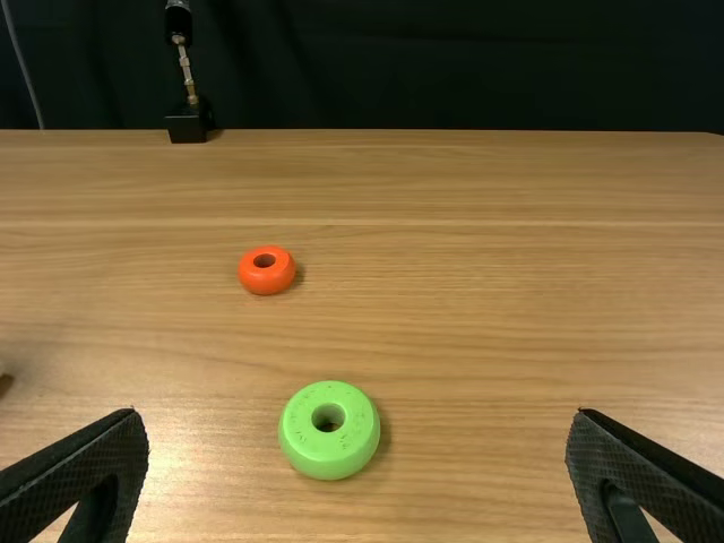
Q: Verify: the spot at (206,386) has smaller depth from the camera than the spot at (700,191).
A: Yep.
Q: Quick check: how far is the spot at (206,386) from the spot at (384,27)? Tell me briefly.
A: Roughly 556 mm.
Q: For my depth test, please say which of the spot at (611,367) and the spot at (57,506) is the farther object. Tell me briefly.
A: I think the spot at (611,367).
